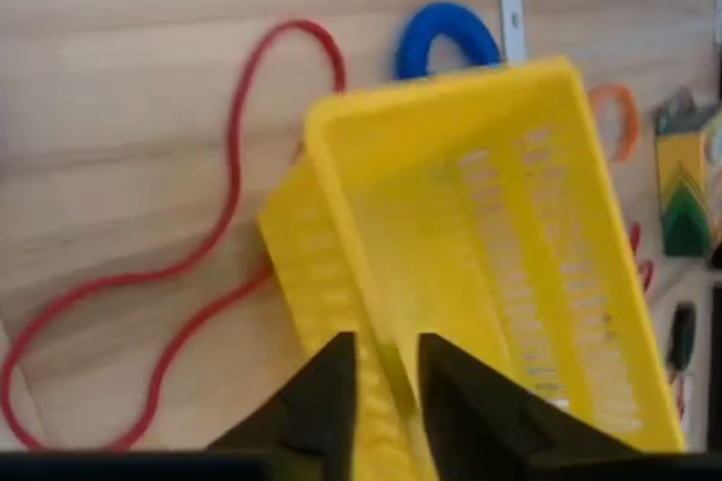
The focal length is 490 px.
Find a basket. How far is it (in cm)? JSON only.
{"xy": [443, 229], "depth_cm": 18.7}
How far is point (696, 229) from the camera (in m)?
0.355
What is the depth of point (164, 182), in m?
0.136
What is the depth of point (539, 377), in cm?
19.0
